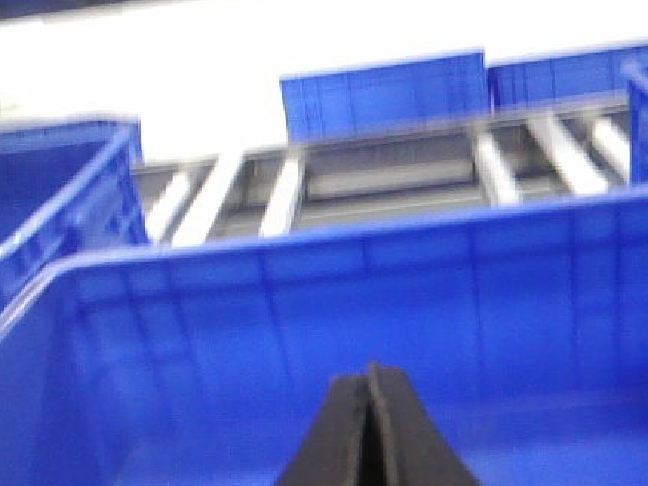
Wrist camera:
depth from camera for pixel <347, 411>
Depth: 99 mm.

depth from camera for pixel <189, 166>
Depth: 1094 mm.

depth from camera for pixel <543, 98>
Depth: 1550 mm.

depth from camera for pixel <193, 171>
Depth: 1089 mm.

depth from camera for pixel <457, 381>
Depth: 501 mm.

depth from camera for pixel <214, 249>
Depth: 470 mm.

